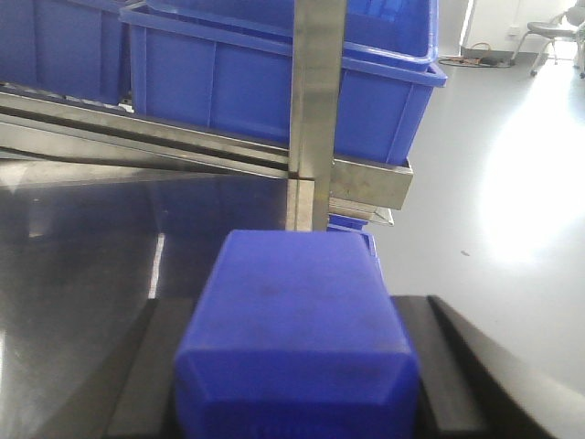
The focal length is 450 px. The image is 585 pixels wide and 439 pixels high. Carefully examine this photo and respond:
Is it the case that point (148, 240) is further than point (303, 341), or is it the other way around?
point (148, 240)

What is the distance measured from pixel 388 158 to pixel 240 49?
0.277 m

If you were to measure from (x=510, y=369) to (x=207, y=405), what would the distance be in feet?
0.169

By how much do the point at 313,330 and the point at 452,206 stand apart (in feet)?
6.946

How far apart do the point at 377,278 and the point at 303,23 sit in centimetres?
51.7

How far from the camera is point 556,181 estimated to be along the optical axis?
2.305 meters

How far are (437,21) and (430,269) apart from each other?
1113 mm

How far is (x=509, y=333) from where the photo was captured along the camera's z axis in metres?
1.364

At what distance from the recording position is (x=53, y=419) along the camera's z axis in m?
0.074

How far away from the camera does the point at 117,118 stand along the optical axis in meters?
0.681

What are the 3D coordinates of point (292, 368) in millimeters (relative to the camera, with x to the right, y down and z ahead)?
(0, 27, 73)

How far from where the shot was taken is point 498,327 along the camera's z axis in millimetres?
1383

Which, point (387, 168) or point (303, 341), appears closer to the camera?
point (303, 341)

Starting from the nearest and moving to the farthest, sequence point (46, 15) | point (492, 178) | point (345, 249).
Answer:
1. point (345, 249)
2. point (46, 15)
3. point (492, 178)

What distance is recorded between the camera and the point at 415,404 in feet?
0.255

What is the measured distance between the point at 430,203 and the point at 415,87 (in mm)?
1518

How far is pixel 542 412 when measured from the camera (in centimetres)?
6.6

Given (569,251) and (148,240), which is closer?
(148,240)

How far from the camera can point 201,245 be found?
50.6 centimetres

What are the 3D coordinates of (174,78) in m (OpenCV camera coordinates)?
(-0.174, -0.188, 0.677)

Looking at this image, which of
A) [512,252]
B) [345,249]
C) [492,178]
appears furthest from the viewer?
[492,178]

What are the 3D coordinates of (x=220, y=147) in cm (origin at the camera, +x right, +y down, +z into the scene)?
(-10.7, -8.7, 69.6)

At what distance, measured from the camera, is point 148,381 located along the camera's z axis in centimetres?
8.2
